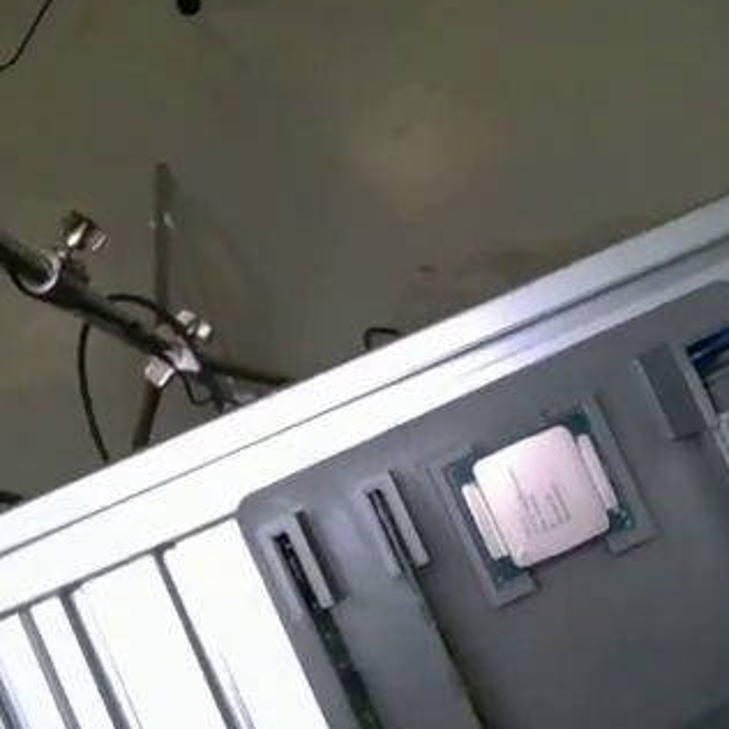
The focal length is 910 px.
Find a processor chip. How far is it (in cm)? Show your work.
Position in the image: (538, 497)
Opposite edges: (477, 525), (603, 469)
Span in pixels = sqrt((603 - 477)^2 + (525 - 469)^2) = 138 px
Physical span: about 4.9 cm
Distance from the camera = focal length * physical span / span in pixels = 910 * 4.9 / 138 = 32.3 cm
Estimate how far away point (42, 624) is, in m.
0.348
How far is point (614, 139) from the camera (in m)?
1.228
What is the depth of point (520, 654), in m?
0.335
